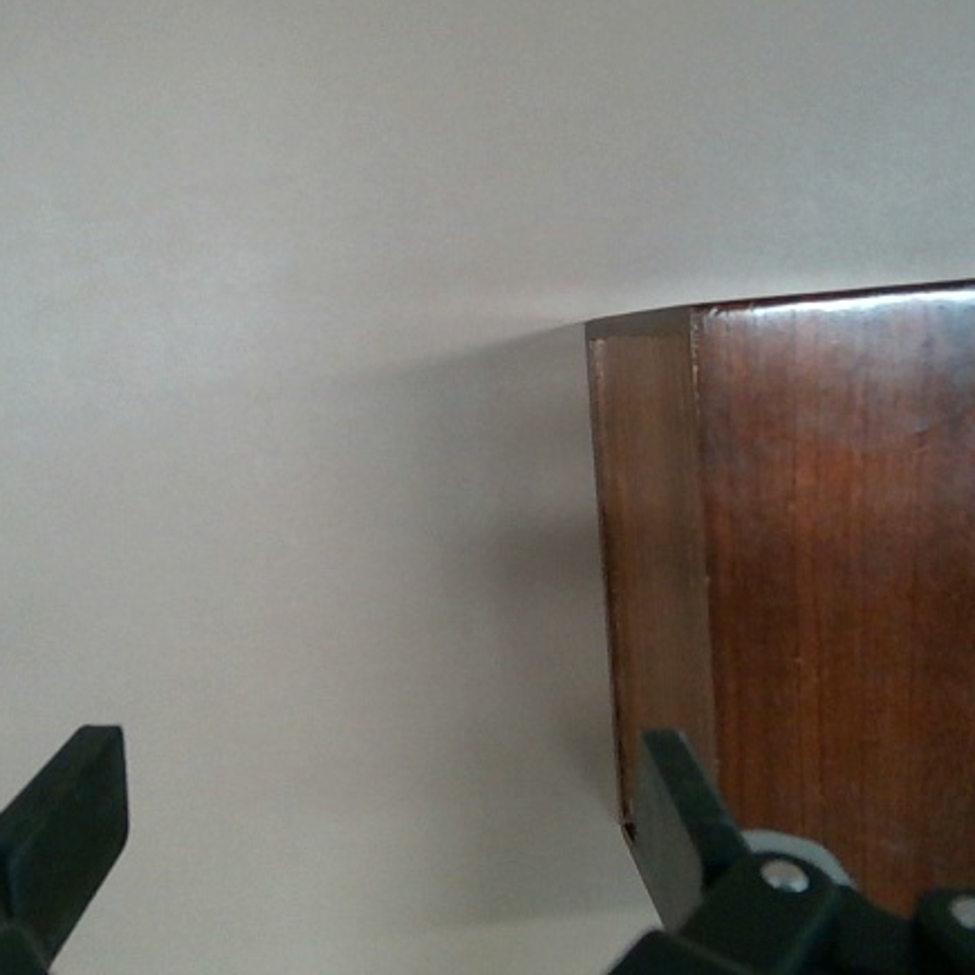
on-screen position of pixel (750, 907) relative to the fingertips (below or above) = Below
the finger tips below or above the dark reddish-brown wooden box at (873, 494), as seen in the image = Below
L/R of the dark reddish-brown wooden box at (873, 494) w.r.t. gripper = Right
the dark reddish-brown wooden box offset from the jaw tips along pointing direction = 19.7 centimeters
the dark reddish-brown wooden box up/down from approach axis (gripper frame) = Up 2.5 centimeters
